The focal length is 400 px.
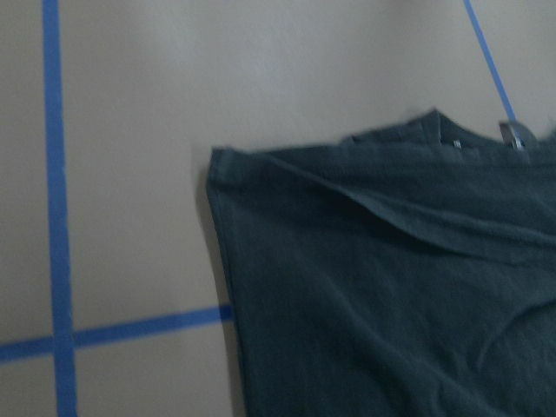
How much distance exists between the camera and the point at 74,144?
9.35 inches

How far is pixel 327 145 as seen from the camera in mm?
294

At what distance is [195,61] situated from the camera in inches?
11.09

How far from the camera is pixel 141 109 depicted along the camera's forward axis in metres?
0.258

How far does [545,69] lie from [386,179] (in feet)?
0.909

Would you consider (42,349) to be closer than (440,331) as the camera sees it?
Yes

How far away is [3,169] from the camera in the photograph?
0.218m

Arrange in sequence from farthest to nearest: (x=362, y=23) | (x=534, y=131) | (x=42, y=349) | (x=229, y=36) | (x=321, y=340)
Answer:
(x=534, y=131), (x=362, y=23), (x=229, y=36), (x=321, y=340), (x=42, y=349)

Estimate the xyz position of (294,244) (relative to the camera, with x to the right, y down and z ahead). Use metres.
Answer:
(0.011, 0.022, 0.266)

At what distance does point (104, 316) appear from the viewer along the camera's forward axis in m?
0.219

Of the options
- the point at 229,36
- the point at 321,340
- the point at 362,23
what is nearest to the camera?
the point at 321,340

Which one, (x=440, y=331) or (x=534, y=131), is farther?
(x=534, y=131)

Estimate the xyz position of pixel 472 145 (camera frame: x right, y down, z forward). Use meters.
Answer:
(0.171, -0.058, 0.357)

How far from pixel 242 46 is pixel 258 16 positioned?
0.034 metres

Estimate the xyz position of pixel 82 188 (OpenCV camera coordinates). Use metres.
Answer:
(-0.113, -0.013, 0.232)

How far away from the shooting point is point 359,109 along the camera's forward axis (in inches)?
12.72

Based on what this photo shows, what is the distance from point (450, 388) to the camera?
0.887 feet

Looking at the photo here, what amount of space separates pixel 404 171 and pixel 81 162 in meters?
0.225

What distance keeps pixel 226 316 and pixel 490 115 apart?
310 mm

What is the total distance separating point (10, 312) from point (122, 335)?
0.183ft

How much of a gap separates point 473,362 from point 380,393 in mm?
83

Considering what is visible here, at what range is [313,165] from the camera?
11.25 inches

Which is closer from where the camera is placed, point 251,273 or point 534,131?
point 251,273
